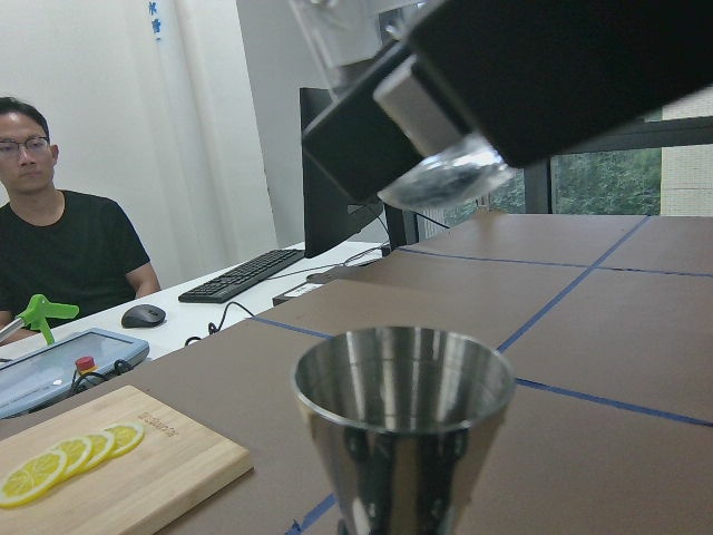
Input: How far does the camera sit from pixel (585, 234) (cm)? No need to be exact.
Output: around 105 cm
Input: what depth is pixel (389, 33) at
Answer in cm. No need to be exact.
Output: around 12 cm
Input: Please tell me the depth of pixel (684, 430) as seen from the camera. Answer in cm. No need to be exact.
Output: around 42 cm
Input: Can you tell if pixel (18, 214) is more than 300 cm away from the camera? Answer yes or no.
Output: no
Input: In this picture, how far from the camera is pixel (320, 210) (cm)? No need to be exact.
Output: around 102 cm
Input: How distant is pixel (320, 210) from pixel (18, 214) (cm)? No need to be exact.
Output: around 103 cm
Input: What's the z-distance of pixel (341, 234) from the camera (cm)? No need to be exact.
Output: around 113 cm
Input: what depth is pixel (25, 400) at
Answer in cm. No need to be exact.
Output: around 81 cm
